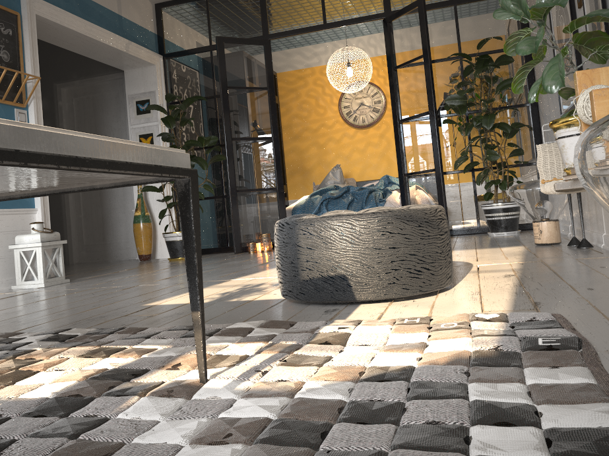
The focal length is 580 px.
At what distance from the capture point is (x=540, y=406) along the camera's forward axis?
95 cm

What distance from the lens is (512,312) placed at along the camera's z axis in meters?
1.66

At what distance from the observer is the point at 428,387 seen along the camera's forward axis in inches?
42.5

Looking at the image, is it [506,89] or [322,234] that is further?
[506,89]

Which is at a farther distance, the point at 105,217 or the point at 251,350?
the point at 105,217

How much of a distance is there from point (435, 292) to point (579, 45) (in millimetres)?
1416

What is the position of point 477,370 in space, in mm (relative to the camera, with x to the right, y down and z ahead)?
(336, 277, 1167)

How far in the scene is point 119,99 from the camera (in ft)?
23.5

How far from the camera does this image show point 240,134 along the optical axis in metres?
6.15

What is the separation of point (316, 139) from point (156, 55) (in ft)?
10.3

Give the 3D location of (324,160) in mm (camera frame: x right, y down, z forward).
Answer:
(305, -1046, 8973)

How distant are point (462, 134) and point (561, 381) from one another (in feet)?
14.7

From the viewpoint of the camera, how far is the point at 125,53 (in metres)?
6.04

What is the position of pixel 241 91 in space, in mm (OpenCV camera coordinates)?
(-673, -1469, 6167)

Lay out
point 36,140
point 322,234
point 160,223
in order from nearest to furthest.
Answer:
point 36,140
point 322,234
point 160,223

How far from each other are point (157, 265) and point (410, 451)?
196 inches

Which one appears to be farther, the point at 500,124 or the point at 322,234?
the point at 500,124

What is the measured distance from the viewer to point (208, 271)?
14.2 ft

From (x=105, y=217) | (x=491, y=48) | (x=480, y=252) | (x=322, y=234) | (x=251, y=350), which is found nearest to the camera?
(x=251, y=350)

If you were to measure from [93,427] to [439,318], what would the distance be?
991 millimetres

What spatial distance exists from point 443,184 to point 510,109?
3.49 ft

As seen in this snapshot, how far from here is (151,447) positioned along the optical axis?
0.91m

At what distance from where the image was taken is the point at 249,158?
20.3 ft
